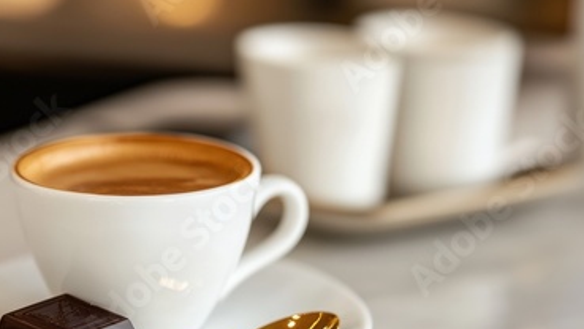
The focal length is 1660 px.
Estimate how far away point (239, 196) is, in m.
0.524
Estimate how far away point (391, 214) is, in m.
0.640
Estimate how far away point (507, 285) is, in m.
0.606
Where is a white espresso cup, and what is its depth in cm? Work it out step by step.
Position in the image: (152, 225)
Edges: (19, 209), (298, 238)
Span in pixels = √((298 - 19)² + (238 - 209)²) = 281 px
Real span ≈ 8.8 cm
Distance from the camera = focal length · real span / span in pixels = 1660 · 8.8 / 281 = 52.0 cm
